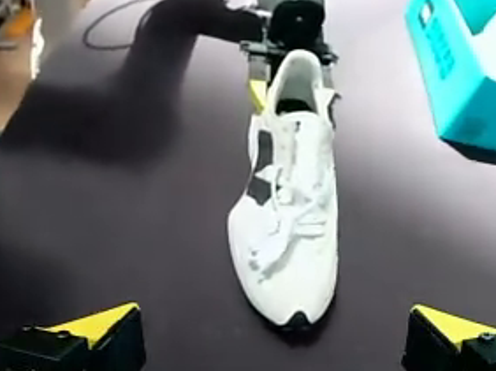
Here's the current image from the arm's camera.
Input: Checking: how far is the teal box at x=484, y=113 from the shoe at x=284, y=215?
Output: Approximately 34.9cm.
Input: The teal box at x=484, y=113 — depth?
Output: Approximately 47.1cm.
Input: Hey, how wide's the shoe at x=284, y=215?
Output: That'd be about 8.9cm.
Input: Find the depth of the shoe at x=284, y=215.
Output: Depth: 33.6cm.
